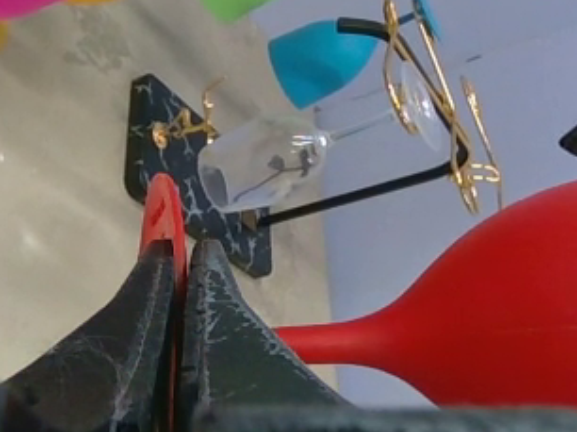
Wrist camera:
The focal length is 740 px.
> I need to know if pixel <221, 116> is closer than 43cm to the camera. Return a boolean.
False
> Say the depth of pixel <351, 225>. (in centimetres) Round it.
116cm.
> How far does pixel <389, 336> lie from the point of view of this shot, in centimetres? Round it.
17cm, roughly.
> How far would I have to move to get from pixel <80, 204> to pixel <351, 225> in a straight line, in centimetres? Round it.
~60cm
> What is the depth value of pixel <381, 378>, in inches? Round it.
It's about 41in away.
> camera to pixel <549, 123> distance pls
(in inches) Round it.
43in from the camera.
